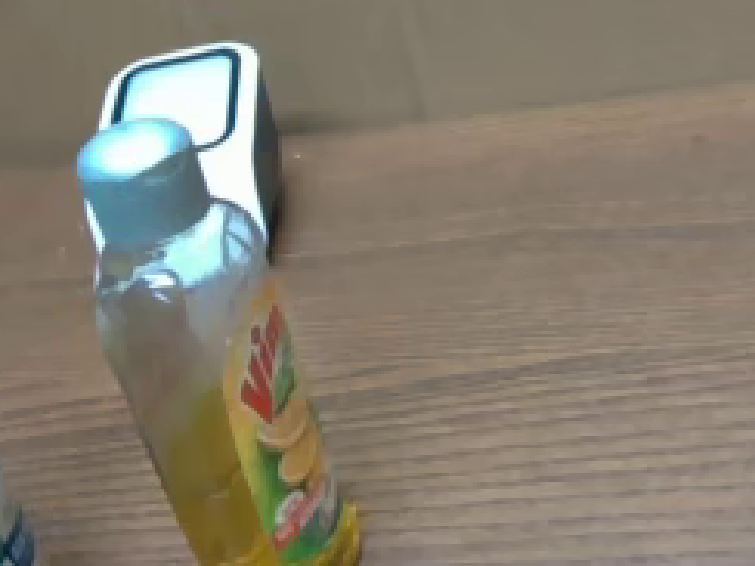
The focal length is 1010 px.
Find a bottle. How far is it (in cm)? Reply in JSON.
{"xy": [190, 313], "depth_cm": 26.2}
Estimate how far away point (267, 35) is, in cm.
65.4
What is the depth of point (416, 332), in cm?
44.6
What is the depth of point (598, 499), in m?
0.337
